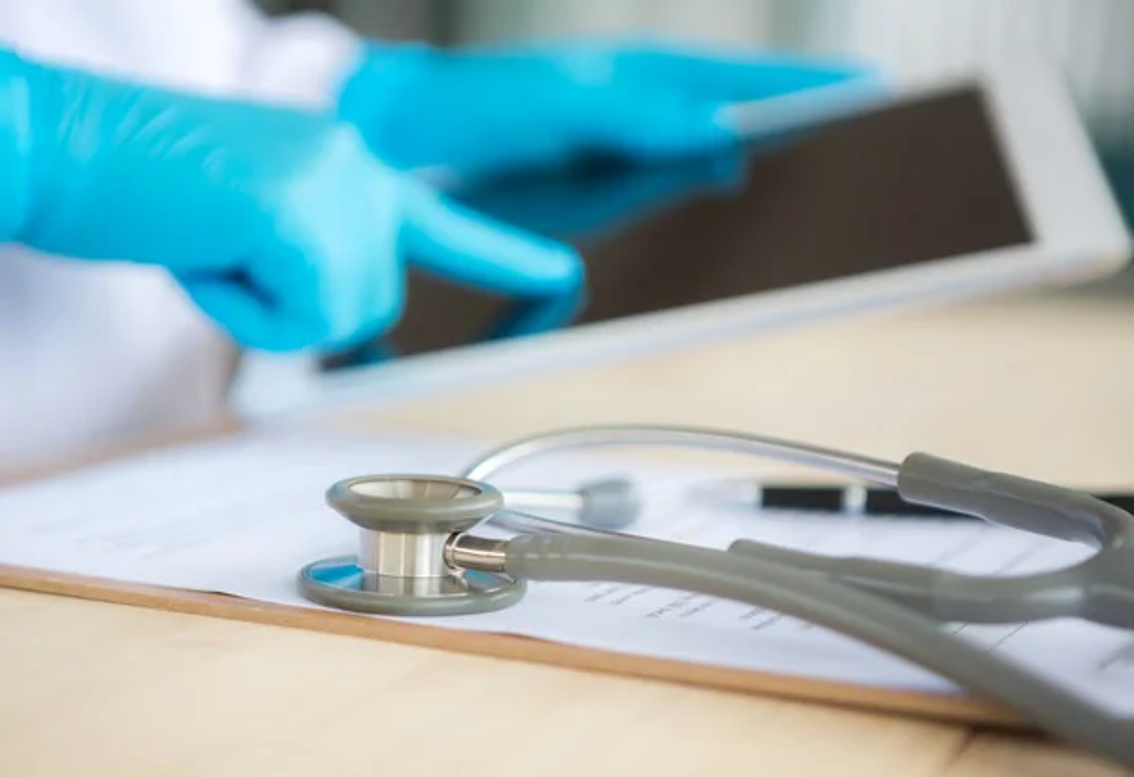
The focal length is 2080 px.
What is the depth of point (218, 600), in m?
0.379
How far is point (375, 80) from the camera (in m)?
0.757
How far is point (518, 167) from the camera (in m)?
0.782
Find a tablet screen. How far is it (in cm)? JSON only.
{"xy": [739, 224], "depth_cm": 59.6}
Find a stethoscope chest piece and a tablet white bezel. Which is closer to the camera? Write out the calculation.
Stethoscope chest piece: at (409, 549), depth: about 37.3 cm
Tablet white bezel: at (1051, 259), depth: about 52.4 cm
Depths: 37.3 < 52.4
Closer: stethoscope chest piece
